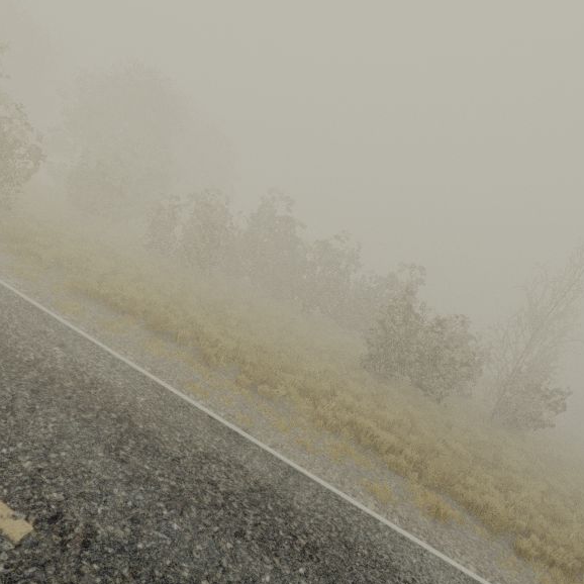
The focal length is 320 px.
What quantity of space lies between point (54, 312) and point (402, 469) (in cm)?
931

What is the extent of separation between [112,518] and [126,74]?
3109 centimetres

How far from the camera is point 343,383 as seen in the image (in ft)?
41.6

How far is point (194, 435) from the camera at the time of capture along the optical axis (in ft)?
18.3

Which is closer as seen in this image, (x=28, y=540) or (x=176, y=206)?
(x=28, y=540)

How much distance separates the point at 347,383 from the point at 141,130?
24.6m

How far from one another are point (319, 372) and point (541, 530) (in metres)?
7.49

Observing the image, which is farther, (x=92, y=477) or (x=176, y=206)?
(x=176, y=206)

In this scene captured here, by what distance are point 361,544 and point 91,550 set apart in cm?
376

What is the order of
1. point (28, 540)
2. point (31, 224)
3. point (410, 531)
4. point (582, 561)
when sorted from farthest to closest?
point (31, 224)
point (582, 561)
point (410, 531)
point (28, 540)

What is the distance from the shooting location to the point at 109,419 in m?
4.95

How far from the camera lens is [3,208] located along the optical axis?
12.9 m

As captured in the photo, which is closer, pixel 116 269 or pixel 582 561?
pixel 582 561

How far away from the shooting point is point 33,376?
505 centimetres

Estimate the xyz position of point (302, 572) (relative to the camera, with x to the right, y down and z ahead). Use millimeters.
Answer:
(127, 3418, 4067)

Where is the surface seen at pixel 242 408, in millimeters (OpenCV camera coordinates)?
(-1155, 2726, 7676)

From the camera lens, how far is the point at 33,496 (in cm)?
339

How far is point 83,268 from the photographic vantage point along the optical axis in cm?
1172

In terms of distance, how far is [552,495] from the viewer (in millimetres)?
11214

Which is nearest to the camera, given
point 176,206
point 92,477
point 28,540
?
point 28,540

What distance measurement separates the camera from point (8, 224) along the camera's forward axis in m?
11.5
